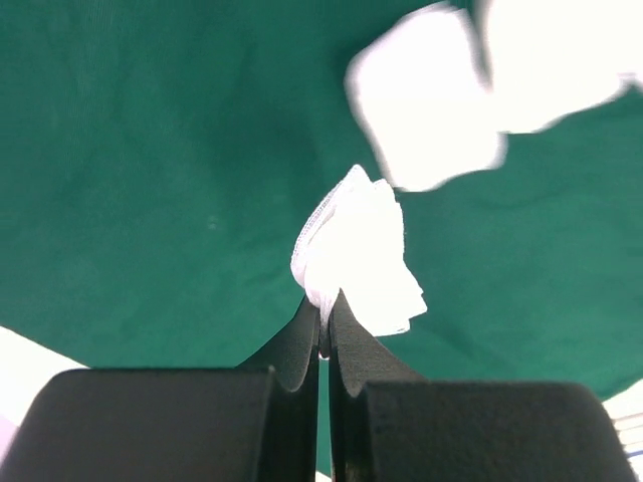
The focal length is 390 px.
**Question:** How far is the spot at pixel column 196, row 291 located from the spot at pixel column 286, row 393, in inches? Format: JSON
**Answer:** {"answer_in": 7.5}

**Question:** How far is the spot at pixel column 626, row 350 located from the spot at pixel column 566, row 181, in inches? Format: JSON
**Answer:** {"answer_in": 7.0}

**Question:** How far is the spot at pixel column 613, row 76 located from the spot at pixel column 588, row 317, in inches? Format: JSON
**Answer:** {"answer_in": 6.7}

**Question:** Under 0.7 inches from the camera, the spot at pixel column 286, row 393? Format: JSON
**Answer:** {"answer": false}

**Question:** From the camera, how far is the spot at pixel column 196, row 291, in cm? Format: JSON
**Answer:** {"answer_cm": 21.7}

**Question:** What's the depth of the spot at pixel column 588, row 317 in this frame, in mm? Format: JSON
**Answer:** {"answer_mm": 270}

